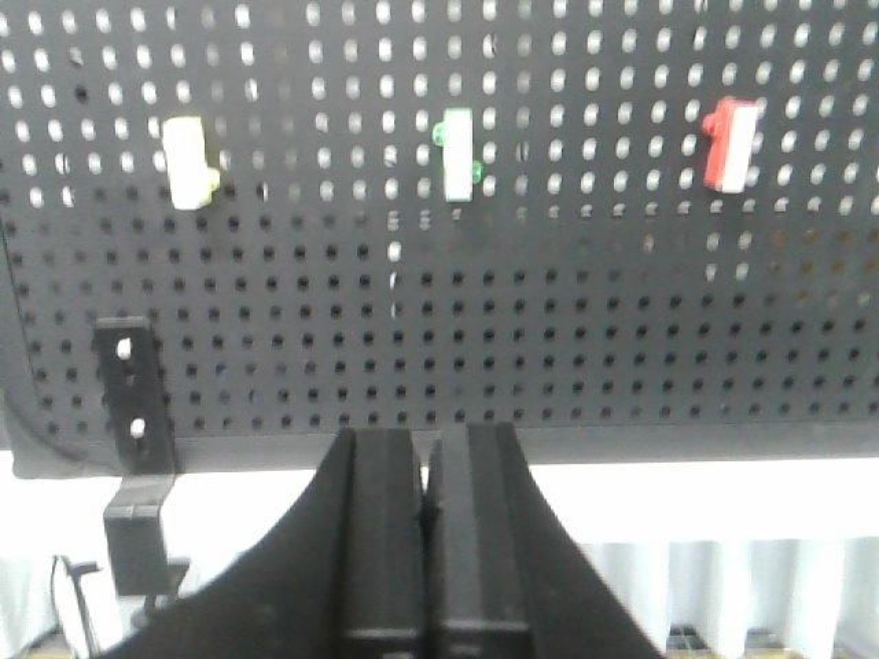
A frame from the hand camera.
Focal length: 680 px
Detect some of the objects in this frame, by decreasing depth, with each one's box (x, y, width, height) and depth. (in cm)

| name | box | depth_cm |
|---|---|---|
| black metal bracket | [95, 317, 93, 288] | 35.6 |
| black pegboard | [0, 0, 879, 446] | 33.6 |
| green clip | [431, 122, 14, 25] | 32.1 |
| yellow clip | [162, 117, 58, 93] | 31.8 |
| red clip | [702, 97, 56, 95] | 30.7 |

